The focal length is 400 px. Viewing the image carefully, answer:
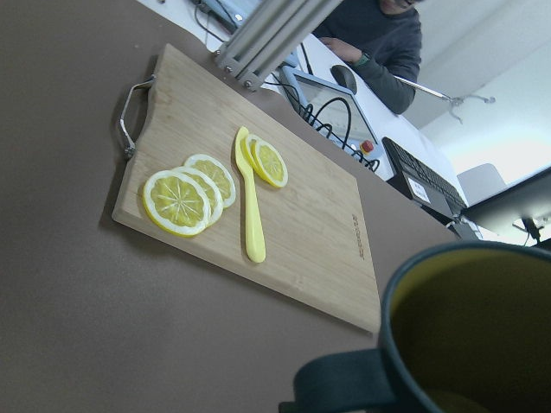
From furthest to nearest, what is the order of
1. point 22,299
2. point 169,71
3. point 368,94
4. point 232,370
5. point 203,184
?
point 368,94 → point 169,71 → point 203,184 → point 232,370 → point 22,299

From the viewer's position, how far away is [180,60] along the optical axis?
445mm

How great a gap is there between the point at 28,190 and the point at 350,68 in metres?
1.239

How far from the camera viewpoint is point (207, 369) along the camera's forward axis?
298 millimetres

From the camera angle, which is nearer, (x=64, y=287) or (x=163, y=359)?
(x=64, y=287)

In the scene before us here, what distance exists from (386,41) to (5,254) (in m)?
1.472

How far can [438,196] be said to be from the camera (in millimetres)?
1082

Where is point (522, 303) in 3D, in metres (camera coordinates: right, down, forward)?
(0.089, 0.035, 0.144)

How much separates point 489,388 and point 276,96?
0.489 m

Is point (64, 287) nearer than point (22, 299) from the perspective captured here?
No

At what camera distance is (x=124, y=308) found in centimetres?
27.6

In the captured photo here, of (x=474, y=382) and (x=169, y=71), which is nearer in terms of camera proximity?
(x=474, y=382)

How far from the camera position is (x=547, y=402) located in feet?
0.503

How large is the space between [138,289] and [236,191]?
5.59 inches

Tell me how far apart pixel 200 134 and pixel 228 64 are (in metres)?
0.158

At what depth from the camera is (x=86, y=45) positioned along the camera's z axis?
14.87 inches

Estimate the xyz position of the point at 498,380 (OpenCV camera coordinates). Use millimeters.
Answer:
(91, 71, 162)

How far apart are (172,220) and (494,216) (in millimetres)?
855

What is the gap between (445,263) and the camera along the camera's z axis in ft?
0.463

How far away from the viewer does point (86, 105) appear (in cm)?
34.2

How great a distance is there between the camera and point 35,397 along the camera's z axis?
0.709ft

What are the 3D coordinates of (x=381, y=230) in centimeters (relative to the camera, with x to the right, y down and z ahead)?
(16.5, 3.7, 62.8)

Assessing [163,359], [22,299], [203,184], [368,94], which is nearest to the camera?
[22,299]
